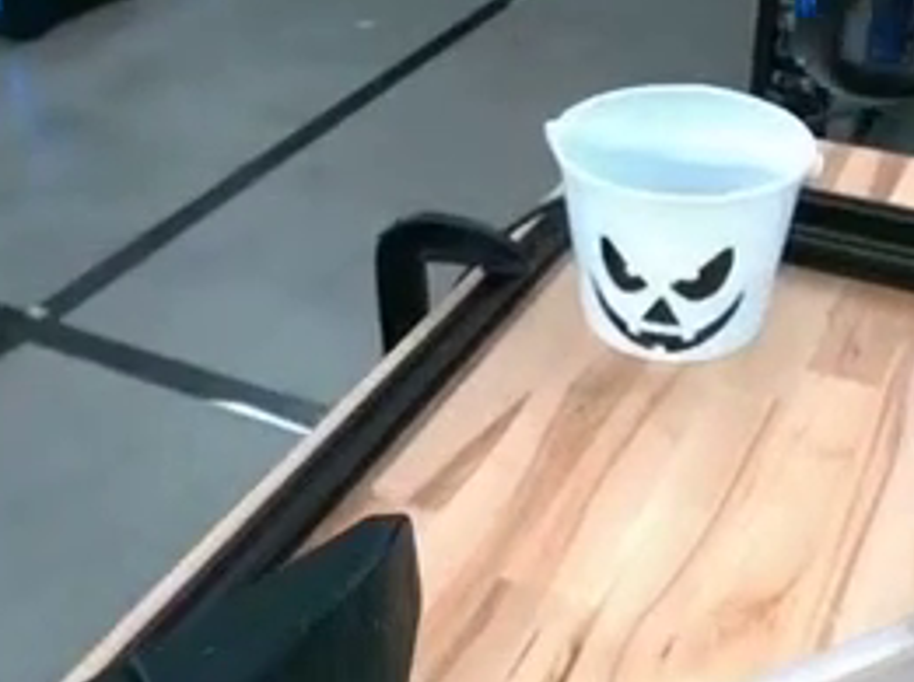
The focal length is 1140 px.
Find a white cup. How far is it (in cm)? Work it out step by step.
Position in the image: (684, 159)
Opposite edges: (671, 86), (727, 353)
Size in the image = √((727 − 671)² + (353 − 86)²) = 273 px
Actual size ≈ 16.7 cm
Depth = focal length × actual size / size in the image = 1140 × 16.7 / 273 = 69.7 cm
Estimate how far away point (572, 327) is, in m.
0.693
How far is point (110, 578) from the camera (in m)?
1.650
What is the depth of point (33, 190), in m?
2.588
